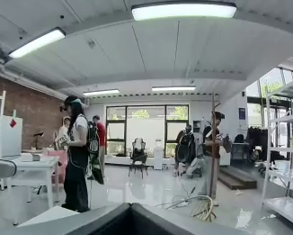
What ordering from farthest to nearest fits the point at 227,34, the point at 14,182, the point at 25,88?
1. the point at 25,88
2. the point at 227,34
3. the point at 14,182

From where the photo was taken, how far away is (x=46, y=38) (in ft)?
5.01

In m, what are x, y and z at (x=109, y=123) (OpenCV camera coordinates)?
(-1.274, 0.198, 4.545)

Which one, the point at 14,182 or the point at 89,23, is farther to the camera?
the point at 89,23

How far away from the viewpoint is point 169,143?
4442 millimetres

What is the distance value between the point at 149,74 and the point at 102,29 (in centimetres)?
169.4

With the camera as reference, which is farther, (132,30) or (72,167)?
(132,30)

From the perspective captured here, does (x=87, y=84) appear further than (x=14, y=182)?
Yes

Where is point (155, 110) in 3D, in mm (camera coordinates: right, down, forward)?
(285, -242, 4549)

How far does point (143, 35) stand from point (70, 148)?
2.13 meters

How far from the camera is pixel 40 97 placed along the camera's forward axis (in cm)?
345.8

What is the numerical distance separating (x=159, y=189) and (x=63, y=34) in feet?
10.79

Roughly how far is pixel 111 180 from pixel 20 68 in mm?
3757

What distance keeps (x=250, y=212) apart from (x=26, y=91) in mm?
5614

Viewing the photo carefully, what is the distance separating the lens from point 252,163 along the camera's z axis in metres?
4.27

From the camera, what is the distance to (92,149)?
1.44 meters

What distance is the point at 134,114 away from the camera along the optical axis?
456.4 cm

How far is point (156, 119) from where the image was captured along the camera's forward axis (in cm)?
451.7

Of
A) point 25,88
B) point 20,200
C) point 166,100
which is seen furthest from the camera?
point 166,100

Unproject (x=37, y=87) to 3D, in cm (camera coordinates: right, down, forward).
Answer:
(-292.0, -94.1, 306.6)

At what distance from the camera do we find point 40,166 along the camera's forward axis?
46.65 inches

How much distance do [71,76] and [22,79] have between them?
1.29 meters

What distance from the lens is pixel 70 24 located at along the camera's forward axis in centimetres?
178.9
